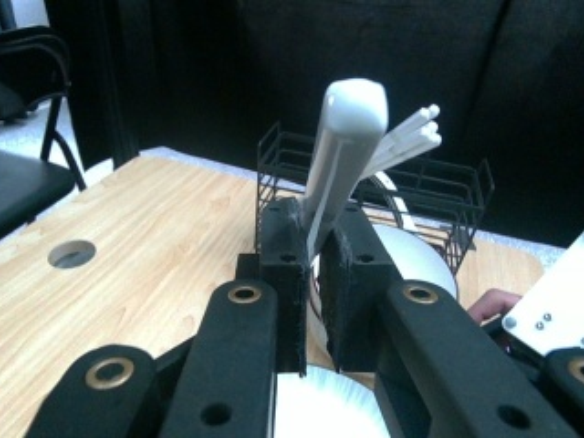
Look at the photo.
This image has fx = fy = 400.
Depth-wise, point (526, 97) exceeds point (126, 238) by 671 mm.
The distance from the camera to point (0, 92) comes out to 706 mm.
Point (216, 41) and point (130, 289) sit about 1172 mm from each other.
Out of point (216, 41) and point (526, 52), the one further from the camera is point (216, 41).
From where the picture was taken, point (130, 289) is about 400 mm away.
Looking through the camera, point (139, 179) is about 576 mm away.
